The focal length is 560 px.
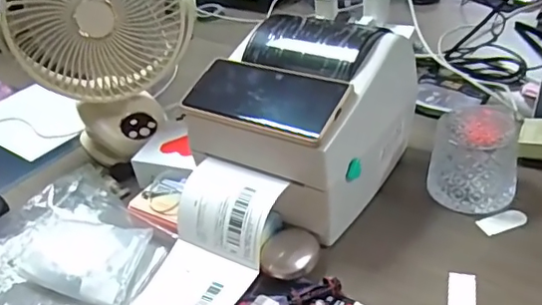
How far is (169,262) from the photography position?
0.553m

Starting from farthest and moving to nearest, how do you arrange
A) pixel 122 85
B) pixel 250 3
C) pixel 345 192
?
pixel 250 3 > pixel 122 85 > pixel 345 192

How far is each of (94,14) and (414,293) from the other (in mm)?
445

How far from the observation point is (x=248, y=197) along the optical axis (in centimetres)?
52.1

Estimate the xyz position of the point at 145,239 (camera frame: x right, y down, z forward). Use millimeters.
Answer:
(-124, 87, 557)

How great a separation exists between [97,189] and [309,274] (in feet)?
0.948

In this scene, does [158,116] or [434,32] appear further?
[434,32]

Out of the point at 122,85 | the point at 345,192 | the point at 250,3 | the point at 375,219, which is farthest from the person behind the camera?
the point at 250,3

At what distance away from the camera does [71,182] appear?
673 mm

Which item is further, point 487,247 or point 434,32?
point 434,32

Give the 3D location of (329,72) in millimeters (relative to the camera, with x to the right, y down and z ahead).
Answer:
(56, -78, 542)

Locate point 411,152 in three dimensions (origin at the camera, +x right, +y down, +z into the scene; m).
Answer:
(0.173, -0.001, 0.688)

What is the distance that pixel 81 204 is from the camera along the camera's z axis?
2.158 ft

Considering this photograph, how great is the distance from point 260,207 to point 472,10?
69.7 cm

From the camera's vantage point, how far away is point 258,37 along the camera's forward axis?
1.964ft

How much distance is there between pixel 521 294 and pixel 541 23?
0.590 metres

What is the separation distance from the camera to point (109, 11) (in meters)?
0.627

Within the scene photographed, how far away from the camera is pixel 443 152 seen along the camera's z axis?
0.580 m

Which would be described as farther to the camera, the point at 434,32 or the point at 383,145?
the point at 434,32

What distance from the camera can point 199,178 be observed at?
21.87 inches

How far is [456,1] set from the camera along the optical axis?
1.045m

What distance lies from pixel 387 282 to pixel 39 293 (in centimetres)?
33.9

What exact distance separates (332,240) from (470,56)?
0.427 meters
